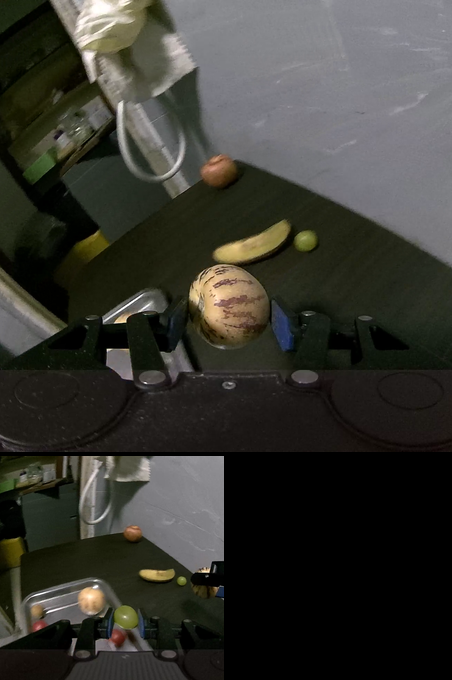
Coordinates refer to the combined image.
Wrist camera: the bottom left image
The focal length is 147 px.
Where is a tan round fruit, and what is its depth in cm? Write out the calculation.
Position in the image: (90, 601)
Edge pixels: (78, 604), (105, 597)
Size in pixels = sqrt((105 - 78)**2 + (604 - 597)**2) = 28 px
Real size ~ 5.4 cm
Depth = focal length * real size / size in pixels = 147 * 5.4 / 28 = 28.4 cm
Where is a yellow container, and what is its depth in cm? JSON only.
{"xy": [7, 552], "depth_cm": 122.2}
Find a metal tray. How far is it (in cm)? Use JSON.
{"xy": [59, 589], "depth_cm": 30.8}
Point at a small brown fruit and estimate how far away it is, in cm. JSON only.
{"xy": [36, 611], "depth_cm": 24.4}
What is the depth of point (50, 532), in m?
1.02
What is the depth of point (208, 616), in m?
0.32
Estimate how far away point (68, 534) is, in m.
1.14
